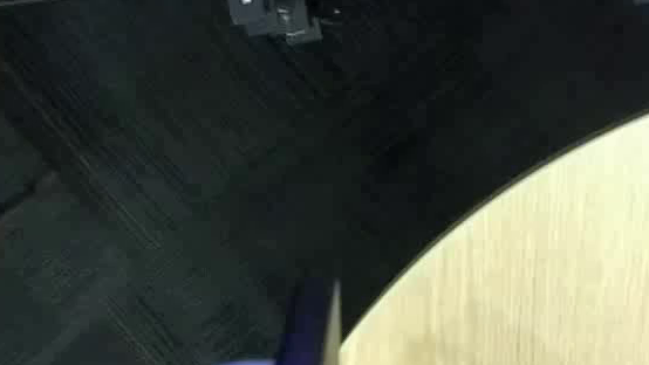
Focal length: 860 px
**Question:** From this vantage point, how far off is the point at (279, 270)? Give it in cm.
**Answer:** 133.1 cm.

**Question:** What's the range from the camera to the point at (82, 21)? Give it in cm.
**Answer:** 133.3 cm.

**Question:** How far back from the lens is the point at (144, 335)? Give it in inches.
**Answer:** 54.5 in.

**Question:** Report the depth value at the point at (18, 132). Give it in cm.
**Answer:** 137.2 cm.

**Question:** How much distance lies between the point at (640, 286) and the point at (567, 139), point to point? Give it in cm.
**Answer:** 75.3 cm.

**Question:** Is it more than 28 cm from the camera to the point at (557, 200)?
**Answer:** Yes.

